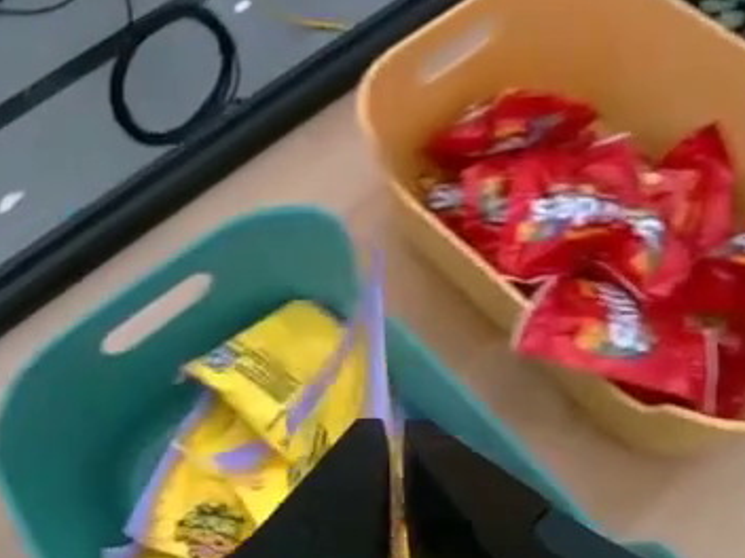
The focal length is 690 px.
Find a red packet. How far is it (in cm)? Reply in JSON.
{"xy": [583, 328], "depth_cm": 24.4}
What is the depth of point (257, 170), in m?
0.360
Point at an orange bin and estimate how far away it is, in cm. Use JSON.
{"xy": [574, 30], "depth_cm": 32.3}
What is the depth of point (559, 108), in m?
0.286
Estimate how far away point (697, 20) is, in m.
0.280
